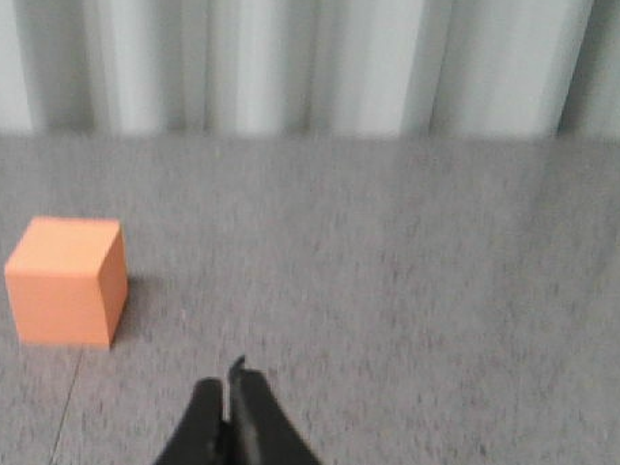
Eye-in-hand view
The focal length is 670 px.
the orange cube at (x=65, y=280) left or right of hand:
left
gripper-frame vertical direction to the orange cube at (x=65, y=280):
down
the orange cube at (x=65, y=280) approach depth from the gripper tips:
28 cm
